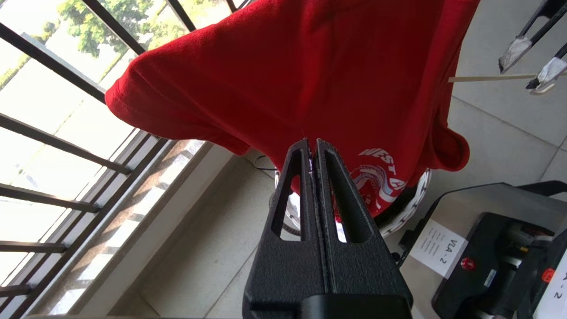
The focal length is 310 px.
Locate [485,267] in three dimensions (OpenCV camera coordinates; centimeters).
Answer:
(46.7, 25.0, 70.0)

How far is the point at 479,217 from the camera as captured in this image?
2.409ft

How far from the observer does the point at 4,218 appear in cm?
68.7

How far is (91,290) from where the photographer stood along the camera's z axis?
2.802 feet

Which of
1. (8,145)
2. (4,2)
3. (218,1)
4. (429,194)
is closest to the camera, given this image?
(4,2)

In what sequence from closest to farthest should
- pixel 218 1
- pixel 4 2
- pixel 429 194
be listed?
1. pixel 4 2
2. pixel 218 1
3. pixel 429 194

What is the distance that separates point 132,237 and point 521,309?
2.935ft

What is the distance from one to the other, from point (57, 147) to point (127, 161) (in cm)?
20.7

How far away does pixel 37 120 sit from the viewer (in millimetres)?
624

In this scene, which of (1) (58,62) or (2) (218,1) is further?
(2) (218,1)

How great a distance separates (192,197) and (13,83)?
1.882 feet

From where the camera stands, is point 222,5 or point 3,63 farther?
point 222,5

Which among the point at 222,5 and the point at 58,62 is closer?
the point at 58,62

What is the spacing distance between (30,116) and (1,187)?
156 mm

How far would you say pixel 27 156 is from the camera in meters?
0.648

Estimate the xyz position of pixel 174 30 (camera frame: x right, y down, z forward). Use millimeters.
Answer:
(-275, -325, 776)

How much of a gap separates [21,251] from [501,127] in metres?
1.425

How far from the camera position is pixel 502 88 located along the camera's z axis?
1066 mm

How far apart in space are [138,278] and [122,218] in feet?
0.985

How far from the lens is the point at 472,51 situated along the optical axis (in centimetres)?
113.1

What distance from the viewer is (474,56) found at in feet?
3.684

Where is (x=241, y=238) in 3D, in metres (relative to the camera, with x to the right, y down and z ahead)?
(-0.146, 0.280, 1.081)

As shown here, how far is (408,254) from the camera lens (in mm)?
738
